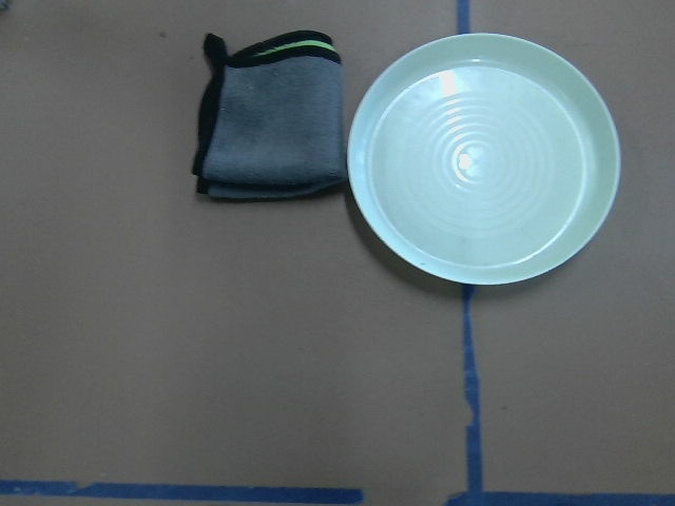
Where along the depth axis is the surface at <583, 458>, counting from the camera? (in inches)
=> 12.6 in
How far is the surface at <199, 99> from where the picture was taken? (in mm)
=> 387 mm
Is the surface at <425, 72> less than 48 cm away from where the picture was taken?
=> yes
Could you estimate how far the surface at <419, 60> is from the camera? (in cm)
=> 36.8 cm
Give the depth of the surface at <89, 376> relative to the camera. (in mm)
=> 349 mm
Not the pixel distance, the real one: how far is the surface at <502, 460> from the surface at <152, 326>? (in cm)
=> 25.9 cm
